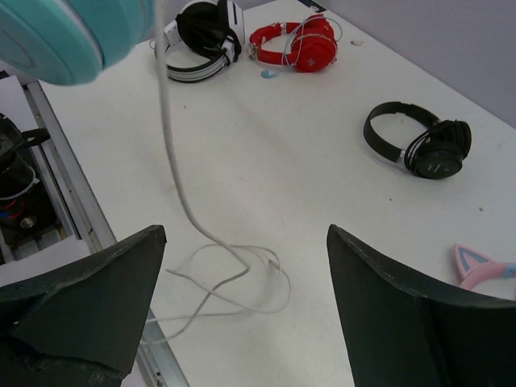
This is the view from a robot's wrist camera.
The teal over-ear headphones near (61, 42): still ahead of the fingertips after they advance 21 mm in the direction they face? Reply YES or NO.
YES

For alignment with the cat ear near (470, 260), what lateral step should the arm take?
29 cm to the right

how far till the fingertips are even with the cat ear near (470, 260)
12 cm

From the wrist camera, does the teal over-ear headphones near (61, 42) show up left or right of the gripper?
left

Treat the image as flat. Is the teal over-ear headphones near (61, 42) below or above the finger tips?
above

